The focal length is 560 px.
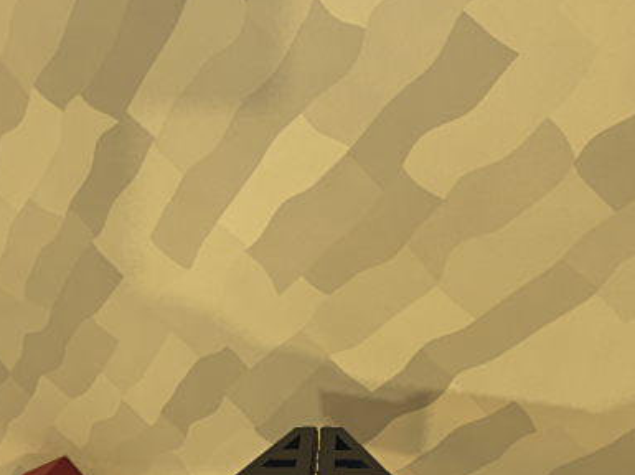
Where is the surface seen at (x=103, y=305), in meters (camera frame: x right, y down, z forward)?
(-0.064, 0.021, 0.169)

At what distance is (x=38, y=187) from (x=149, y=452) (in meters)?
0.10

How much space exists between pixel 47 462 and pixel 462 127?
199 mm

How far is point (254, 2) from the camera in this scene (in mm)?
117

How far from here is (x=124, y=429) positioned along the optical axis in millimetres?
189

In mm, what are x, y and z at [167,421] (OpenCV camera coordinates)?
(-48, 59, 180)

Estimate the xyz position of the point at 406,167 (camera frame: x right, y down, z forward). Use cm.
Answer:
(1.9, -1.5, 12.0)

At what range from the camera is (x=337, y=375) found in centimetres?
14.8

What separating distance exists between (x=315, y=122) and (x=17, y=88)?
0.08m

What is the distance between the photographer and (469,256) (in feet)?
0.40

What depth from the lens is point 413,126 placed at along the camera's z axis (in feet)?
0.38

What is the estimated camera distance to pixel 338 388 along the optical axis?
0.492 feet

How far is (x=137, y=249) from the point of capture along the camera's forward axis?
155 mm

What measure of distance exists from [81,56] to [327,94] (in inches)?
2.45

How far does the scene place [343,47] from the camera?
11.4 centimetres

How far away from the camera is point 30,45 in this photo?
0.14m
